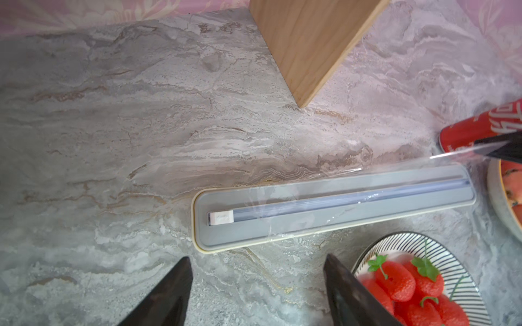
(1) My fingers vs the strawberry plate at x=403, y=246: how far apart, left to right? Tell me briefly.
Solution: From here, 0.190m right.
(2) Please estimate how far the plastic wrap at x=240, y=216 lies ahead of the gripper tips along its pointing axis. Tell me briefly.
Solution: About 0.066m.
(3) I'm aiming for the plastic wrap: left or right from here? Answer in a sentence.
Solution: Pretty sure it's left.
(4) If we only count the gripper's forward direction, how far is the strawberry plate from the fingertips? Tell me briefly.
Solution: Estimated 0.104m.
